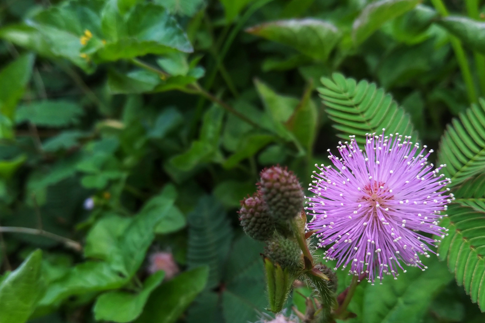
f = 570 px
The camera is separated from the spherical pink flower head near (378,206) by 75 millimeters.
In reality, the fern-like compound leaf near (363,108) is 8 millimeters wide.
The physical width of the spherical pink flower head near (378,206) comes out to 19 millimeters.
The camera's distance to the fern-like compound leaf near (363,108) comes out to 83 millimeters.
